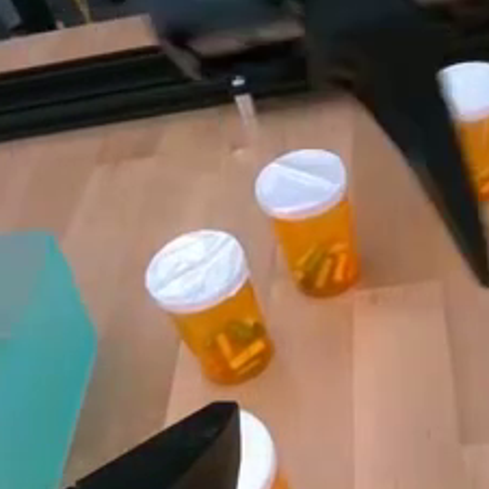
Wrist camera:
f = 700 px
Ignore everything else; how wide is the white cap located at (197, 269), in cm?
~4.4 cm
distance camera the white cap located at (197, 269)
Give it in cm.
~31.3 cm
